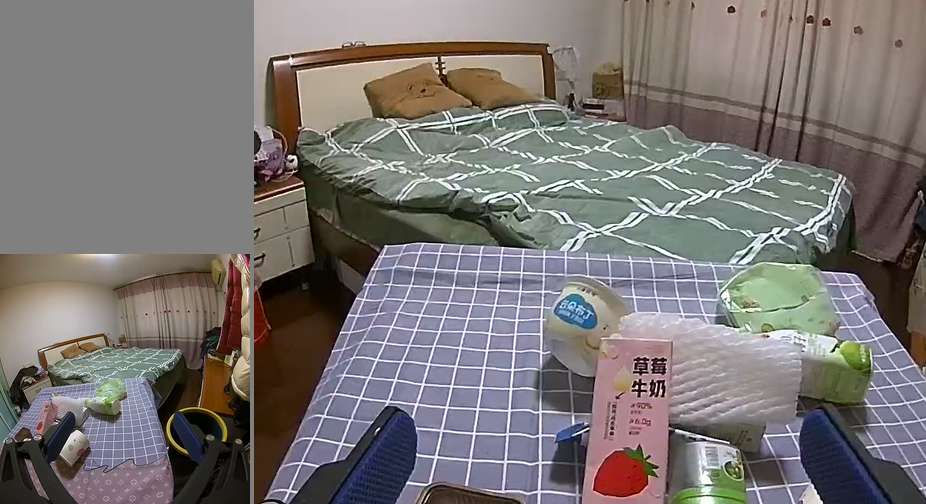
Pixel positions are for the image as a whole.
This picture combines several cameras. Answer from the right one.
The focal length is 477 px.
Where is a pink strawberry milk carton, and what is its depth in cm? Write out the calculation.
Location: (628, 429)
Opposite edges: (590, 426), (668, 433)
Size in the image = sqrt((668 - 590)^2 + (433 - 426)^2) = 78 px
Actual size ≈ 5.1 cm
Distance = focal length * actual size / size in the image = 477 * 5.1 / 78 = 31.2 cm
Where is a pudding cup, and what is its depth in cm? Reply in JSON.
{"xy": [584, 315], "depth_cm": 39.7}
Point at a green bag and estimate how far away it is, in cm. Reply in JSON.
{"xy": [777, 300], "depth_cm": 53.1}
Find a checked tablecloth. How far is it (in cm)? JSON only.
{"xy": [453, 331], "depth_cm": 47.3}
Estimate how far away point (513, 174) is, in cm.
161.7
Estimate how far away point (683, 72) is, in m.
3.22
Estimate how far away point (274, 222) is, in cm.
160.6
